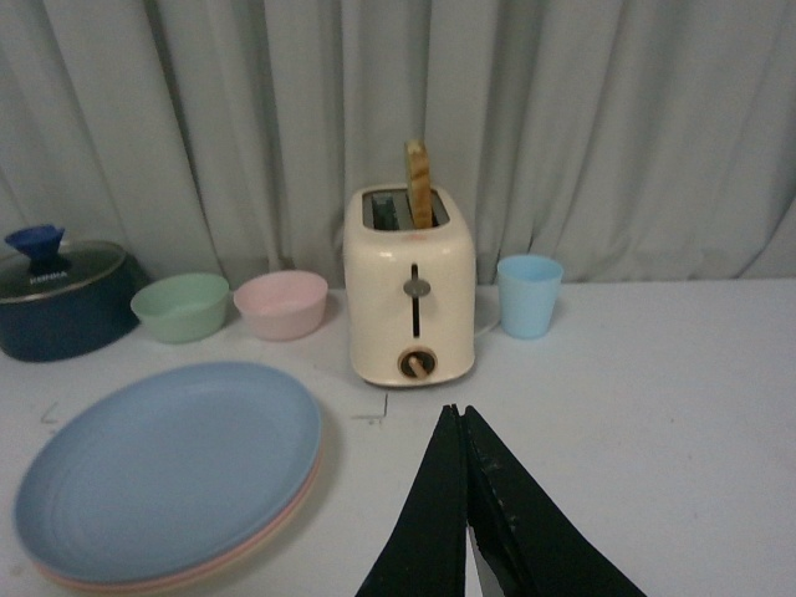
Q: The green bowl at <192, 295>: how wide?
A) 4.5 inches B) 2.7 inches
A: A
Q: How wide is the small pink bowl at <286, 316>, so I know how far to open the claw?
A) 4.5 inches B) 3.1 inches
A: A
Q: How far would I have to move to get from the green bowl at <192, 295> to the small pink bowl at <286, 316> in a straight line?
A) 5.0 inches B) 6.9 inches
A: B
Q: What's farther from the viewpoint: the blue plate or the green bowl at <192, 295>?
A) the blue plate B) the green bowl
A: B
